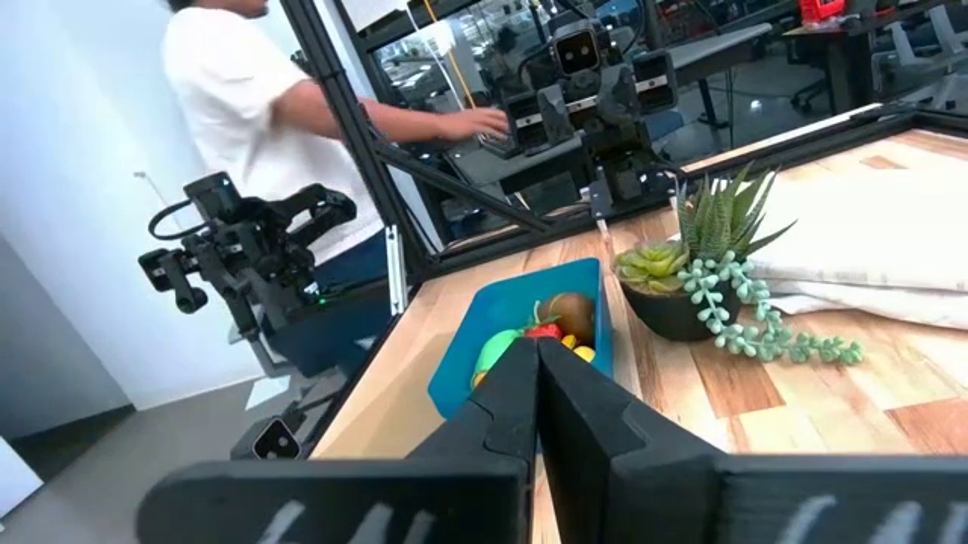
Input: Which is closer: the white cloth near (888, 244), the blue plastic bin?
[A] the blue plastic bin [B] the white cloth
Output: B
